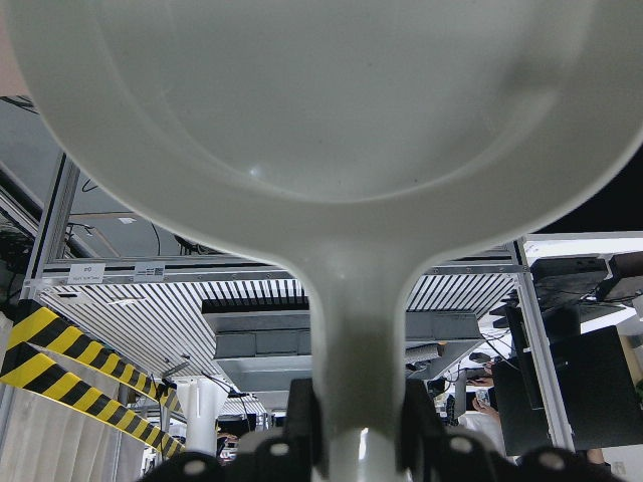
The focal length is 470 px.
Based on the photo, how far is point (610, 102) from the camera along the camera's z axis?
0.16 metres

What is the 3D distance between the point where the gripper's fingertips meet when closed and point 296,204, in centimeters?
8.1

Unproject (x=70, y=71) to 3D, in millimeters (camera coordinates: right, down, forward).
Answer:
(-85, -57, 157)

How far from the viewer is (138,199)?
0.15 m

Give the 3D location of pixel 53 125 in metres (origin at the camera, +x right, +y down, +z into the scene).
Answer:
(-0.082, -0.035, 0.142)

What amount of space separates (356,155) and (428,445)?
12.1 centimetres

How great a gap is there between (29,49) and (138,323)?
1301 millimetres

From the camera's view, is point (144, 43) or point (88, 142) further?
point (144, 43)

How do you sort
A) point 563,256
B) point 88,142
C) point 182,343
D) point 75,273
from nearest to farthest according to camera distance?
point 88,142 < point 75,273 < point 563,256 < point 182,343

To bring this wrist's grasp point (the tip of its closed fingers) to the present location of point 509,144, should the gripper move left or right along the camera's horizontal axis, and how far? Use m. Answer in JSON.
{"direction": "right", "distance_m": 0.064}

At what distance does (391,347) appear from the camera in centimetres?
13.9

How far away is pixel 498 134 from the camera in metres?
0.19

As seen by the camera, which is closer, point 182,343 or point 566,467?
point 566,467

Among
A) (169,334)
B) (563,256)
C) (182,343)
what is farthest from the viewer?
(182,343)

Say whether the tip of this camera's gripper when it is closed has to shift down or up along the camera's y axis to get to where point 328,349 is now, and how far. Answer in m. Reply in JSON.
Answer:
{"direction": "up", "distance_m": 0.025}

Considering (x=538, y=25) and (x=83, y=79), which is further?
(x=538, y=25)

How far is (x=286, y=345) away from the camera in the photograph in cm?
130.5

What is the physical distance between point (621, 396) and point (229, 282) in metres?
1.12

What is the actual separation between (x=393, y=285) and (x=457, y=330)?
4.127ft

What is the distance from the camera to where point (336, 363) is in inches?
5.43

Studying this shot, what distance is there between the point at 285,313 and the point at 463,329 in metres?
0.51

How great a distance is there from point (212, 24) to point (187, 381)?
2.03 m

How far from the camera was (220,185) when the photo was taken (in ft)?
0.61

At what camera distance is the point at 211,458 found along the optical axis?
10.9 centimetres

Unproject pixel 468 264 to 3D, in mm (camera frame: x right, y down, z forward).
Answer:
(347, 56, 1119)

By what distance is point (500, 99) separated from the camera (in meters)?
0.20

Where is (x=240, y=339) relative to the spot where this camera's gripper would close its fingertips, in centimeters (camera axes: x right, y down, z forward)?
(-24.5, 22.0, 115.3)
